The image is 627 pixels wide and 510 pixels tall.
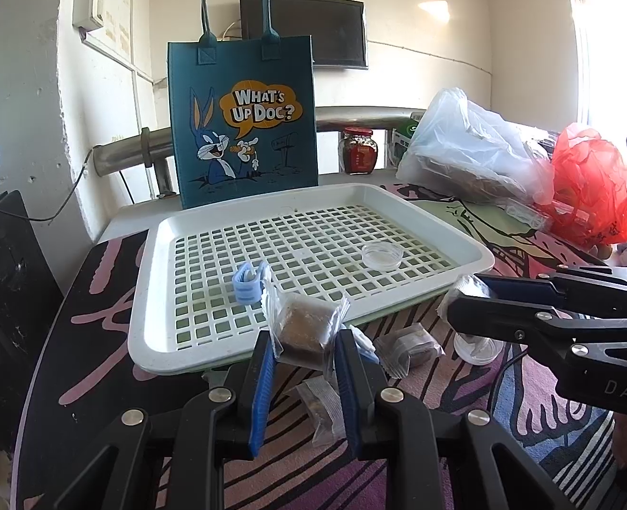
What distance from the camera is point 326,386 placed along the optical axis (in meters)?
0.150

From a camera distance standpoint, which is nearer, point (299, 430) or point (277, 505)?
point (277, 505)

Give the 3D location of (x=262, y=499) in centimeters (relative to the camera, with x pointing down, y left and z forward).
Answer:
(12.2, 2.4, 10.7)

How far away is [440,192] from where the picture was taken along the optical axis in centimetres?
48.7

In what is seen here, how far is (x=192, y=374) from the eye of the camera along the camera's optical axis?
0.176 metres

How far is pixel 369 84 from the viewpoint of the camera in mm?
1587

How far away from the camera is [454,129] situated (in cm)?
44.6

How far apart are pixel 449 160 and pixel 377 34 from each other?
5.166 feet

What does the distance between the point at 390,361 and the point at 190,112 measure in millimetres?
450

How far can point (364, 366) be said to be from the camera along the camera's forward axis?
0.092 m

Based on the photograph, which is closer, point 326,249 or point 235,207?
point 326,249

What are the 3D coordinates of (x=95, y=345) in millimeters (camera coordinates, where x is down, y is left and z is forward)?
(75, 184, 189)

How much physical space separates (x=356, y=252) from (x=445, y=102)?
0.352m

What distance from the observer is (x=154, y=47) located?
3.475 ft

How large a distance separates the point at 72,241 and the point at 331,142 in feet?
4.643

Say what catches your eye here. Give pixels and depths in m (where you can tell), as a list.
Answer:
- small clear cup [476, 349]
- red plastic bag [591, 181]
- white slotted tray [149, 325]: 0.175 m
- clear-wrapped brown block [304, 327]
- clear plastic bag [467, 150]

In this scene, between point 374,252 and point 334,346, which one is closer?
point 334,346

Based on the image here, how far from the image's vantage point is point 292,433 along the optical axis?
144 millimetres
